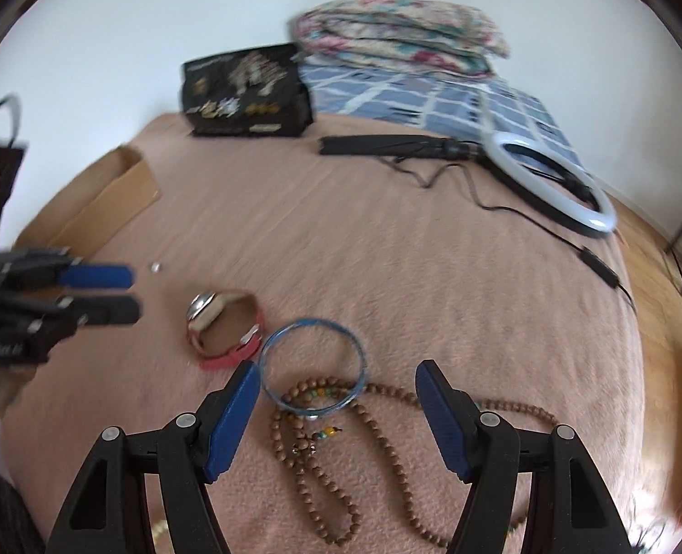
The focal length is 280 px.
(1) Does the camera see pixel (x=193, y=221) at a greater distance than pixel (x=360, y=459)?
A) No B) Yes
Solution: B)
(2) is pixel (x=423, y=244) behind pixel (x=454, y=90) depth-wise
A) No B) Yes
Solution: A)
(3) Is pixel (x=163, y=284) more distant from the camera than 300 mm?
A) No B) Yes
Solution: A)
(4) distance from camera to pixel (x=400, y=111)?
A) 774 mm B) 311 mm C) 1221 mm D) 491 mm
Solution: D)
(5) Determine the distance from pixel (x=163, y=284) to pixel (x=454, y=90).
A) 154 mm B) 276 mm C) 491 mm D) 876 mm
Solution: D)
